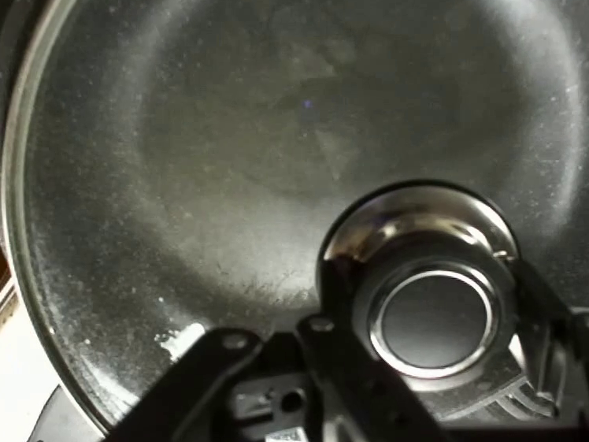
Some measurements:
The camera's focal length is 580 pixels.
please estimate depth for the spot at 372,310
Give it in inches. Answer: 6.2 in.
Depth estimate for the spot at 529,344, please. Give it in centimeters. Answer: 14.7 cm.
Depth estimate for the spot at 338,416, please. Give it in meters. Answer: 0.094 m.
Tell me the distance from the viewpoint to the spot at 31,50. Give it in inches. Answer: 7.3 in.
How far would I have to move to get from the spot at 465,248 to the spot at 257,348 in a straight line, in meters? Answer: 0.074 m.
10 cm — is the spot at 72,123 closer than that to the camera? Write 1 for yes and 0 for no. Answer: 0
